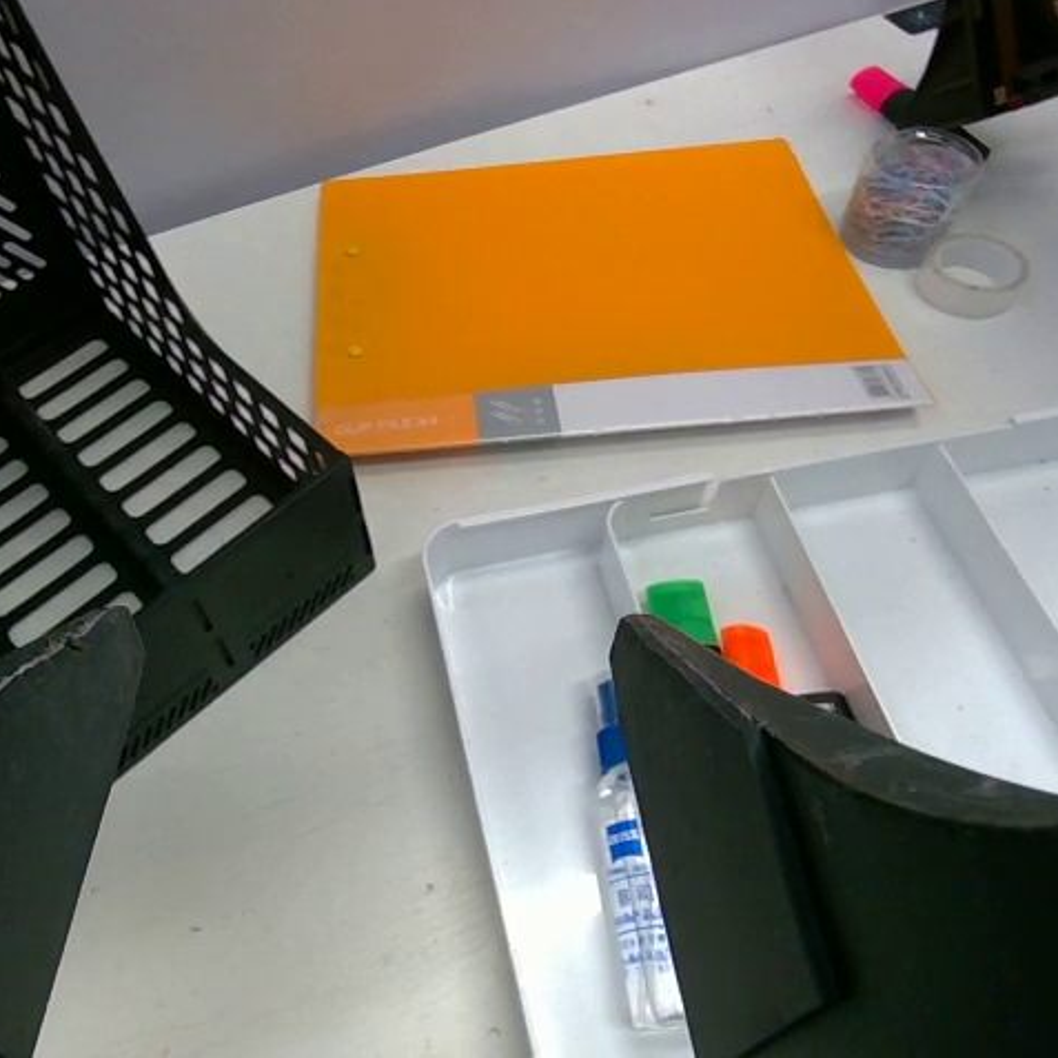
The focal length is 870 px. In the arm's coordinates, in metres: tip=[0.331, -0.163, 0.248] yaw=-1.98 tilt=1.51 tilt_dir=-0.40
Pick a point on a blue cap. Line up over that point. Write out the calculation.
Blue cap: at (604, 741)
Where the gripper would land: (431, 923)
Error right in the picture ≈ 0.071 m
Error up in the picture ≈ 0.062 m
Picture right, in the arm's axes = (cos(yaw), sin(yaw)) = (cos(-1.98), sin(-1.98)) = (-0.398, -0.917)
Picture up, in the arm's axes = (-sin(yaw), cos(yaw)) = (0.917, -0.398)
Move = error right × picture right + error up × picture up = 0.071 × (-0.398, -0.917) + 0.062 × (0.917, -0.398) = (0.029, -0.090) m
Goal = tip + move = (0.331, -0.163) + (0.029, -0.090) = (0.360, -0.253) m
Length of the move = √(0.029² + (-0.090)²) = 0.095 m
Lined up already (within 0.02 m)? 0.095 ≥ 0.02, so no
